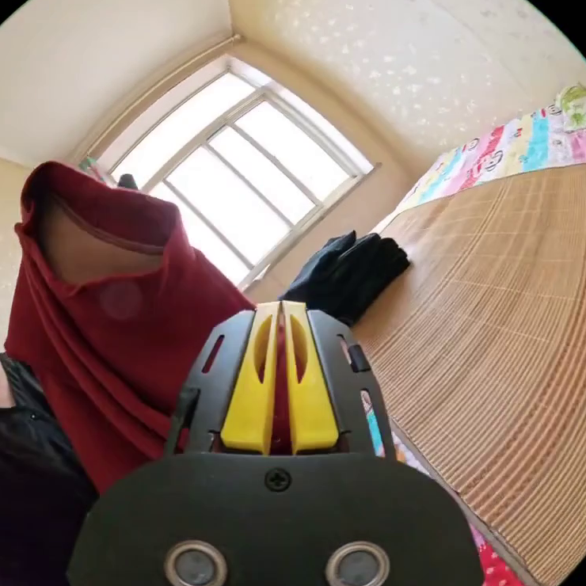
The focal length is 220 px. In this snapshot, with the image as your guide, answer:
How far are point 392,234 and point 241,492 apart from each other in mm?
1105

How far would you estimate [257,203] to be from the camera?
178.2cm

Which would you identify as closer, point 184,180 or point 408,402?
point 408,402

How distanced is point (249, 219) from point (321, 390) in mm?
1874

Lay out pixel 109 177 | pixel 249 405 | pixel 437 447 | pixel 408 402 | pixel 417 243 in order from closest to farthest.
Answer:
pixel 249 405
pixel 437 447
pixel 408 402
pixel 417 243
pixel 109 177

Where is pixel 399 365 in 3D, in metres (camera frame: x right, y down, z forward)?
(0.202, 0.131, 0.378)

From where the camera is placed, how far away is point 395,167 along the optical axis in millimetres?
1635

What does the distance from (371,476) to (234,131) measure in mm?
2327

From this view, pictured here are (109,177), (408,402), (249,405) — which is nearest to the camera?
(249,405)

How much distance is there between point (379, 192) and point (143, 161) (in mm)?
2156

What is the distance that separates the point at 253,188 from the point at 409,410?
186.5 cm

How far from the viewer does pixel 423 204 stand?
923 mm

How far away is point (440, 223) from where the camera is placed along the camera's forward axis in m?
0.662

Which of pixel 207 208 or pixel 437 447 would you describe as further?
pixel 207 208

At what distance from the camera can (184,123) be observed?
1.642 m

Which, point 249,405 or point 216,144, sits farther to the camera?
point 216,144

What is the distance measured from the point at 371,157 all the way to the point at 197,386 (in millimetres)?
2058

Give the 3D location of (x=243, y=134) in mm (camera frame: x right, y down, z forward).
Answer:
(-416, -1448, 1707)

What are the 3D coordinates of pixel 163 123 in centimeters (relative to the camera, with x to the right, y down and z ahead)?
(-123.3, -172.7, 161.0)

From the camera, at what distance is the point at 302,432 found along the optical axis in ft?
0.192

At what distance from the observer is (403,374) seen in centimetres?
35.2

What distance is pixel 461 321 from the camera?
33.2 cm

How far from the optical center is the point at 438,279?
47.4 cm
